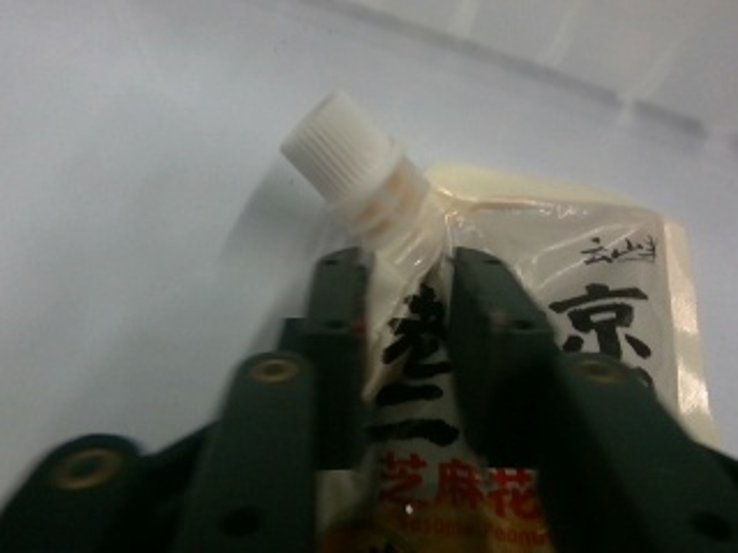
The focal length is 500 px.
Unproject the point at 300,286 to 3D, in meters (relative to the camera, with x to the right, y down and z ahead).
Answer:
(-0.015, 0.002, 0.112)

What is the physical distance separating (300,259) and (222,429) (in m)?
0.062

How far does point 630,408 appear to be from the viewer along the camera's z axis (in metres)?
0.061

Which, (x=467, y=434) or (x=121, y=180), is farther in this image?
(x=121, y=180)

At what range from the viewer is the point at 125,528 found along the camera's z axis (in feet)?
0.168

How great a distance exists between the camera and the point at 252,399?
6.1 cm

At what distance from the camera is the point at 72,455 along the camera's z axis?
56 millimetres

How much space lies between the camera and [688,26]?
11.0cm

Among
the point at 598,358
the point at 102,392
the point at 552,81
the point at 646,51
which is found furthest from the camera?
the point at 552,81

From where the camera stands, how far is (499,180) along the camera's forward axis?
10.7 cm

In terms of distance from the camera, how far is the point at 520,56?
0.134 metres

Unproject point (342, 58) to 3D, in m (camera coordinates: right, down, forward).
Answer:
(-0.007, -0.060, 0.137)

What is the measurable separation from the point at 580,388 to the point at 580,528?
0.016m

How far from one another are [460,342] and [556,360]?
0.051 feet

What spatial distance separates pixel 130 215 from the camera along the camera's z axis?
0.373 ft

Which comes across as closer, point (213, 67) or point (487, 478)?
point (487, 478)

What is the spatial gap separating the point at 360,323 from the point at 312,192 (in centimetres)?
5.5

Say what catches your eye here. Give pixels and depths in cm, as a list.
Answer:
- pouch (610,323): 9.8 cm
